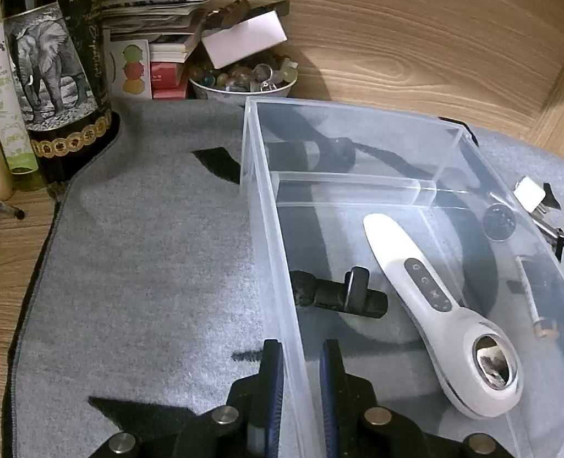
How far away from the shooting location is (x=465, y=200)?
222mm

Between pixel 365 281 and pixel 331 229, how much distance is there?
0.070 meters

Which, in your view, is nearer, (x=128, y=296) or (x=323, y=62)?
(x=128, y=296)

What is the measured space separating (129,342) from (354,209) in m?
0.180

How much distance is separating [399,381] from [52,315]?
0.204 metres

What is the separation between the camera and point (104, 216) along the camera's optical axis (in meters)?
0.214

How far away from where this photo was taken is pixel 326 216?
24.3 centimetres

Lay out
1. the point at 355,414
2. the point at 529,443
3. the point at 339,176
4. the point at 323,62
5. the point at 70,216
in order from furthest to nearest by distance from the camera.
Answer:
the point at 323,62 → the point at 339,176 → the point at 70,216 → the point at 529,443 → the point at 355,414

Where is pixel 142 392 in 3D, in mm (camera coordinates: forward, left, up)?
(143, 70, -78)

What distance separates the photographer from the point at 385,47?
0.360m

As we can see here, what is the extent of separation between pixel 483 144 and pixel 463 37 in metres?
0.148

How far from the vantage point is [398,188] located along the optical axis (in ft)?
0.845

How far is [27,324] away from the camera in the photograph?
0.507 ft

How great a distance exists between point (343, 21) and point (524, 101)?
12.56 inches

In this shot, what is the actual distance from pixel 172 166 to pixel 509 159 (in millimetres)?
395

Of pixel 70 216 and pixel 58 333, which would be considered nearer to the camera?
pixel 58 333

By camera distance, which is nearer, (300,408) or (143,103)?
(300,408)

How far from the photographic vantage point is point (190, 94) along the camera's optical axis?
0.294m

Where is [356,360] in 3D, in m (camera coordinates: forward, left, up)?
(0.170, -0.040, -0.071)

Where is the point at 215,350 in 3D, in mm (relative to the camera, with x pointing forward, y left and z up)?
(165, 35, -62)

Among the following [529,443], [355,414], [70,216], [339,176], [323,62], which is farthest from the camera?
[323,62]

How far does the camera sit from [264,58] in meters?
0.323

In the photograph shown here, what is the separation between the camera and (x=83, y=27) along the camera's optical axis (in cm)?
15.6
